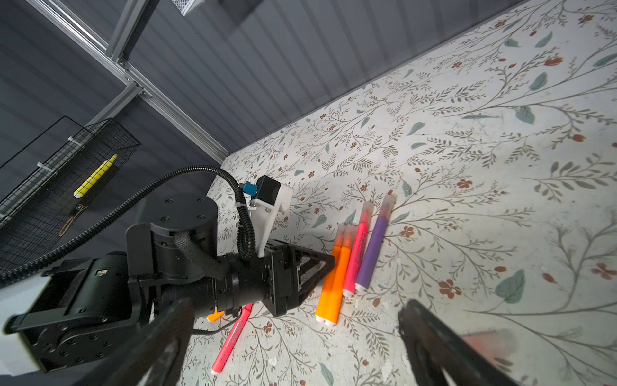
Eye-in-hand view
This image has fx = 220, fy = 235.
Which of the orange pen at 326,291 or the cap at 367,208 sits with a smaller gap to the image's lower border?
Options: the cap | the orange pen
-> the orange pen
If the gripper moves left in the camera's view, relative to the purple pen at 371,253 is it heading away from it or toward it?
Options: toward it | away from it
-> away from it
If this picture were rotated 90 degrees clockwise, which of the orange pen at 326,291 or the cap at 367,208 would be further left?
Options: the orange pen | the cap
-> the orange pen
